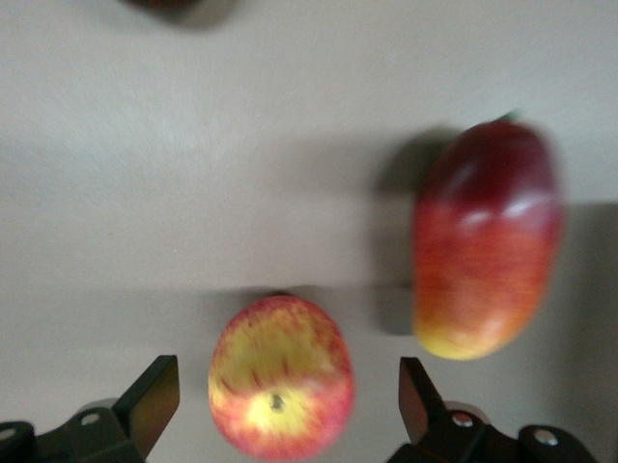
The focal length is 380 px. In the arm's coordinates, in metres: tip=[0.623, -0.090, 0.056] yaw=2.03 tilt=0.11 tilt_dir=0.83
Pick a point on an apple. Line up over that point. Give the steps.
Apple: at (281, 376)
Spot straight below the gripper: (288, 377)
Error right in the image ≈ -0.002 m
Error up in the image ≈ 0.003 m
Image right, in the arm's axes = (cos(yaw), sin(yaw)) = (cos(2.03), sin(2.03)) = (-0.443, 0.896)
Image up, in the arm's axes = (-sin(yaw), cos(yaw)) = (-0.896, -0.443)
Move = error right · image right + error up · image up = -0.002 · (-0.443, 0.896) + 0.003 · (-0.896, -0.443) = (-0.002, -0.003) m
New position = tip + move = (0.623, -0.090) + (-0.002, -0.003) = (0.621, -0.093) m
Length of the move = √((-0.002)² + (-0.003)²) = 0.004 m
Lined up before moving (within 0.02 m)? 0.004 < 0.02, so yes
